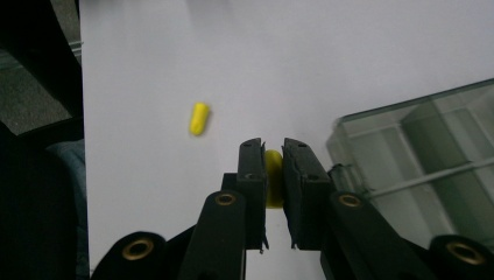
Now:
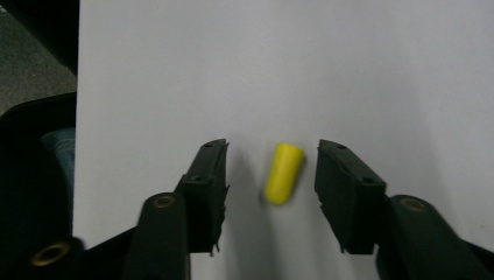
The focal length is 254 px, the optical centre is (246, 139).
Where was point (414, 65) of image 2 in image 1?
[270, 60]
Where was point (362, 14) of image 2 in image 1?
[242, 37]
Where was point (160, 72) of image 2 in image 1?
[131, 79]
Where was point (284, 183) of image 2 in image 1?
[199, 122]
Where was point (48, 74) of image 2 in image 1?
[31, 121]
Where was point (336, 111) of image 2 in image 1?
[229, 87]
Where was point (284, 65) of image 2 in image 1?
[200, 68]
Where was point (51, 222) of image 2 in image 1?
[63, 191]
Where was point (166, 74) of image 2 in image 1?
[134, 79]
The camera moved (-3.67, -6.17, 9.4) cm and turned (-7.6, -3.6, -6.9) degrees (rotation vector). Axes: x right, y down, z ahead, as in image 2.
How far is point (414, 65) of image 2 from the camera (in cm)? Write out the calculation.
Same point in image 1: (270, 60)
Lens distortion: small
Corrected for the turn = (270, 60) rotated by (7.6, 3.6, 6.9) degrees = (300, 25)
Disparity in x = 300 − 414 = -114 px
Pixels from centre = 300 − 246 = 54 px
Depth = (focal length × move right − pixels from centre × move ahead) / disparity = (254 × (-3.67) − 54 × 9.4) / (-114) = (-932.18 − 507.6) / (-114) = -1439.78 / (-114) = 12.6 cm
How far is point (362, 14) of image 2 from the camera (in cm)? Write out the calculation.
Same point in image 1: (242, 37)
Lens distortion: small
Corrected for the turn = (242, 37) rotated by (7.6, 3.6, 6.9) degrees = (273, -4)
Disparity in x = 273 − 362 = -89 px
Pixels from centre = 273 − 246 = 27 px
Depth = (focal length × move right − pixels from centre × move ahead) / disparity = (254 × (-3.67) − 27 × 9.4) / (-89) = (-932.18 − 253.8) / (-89) = -1185.98 / (-89) = 13.3 cm
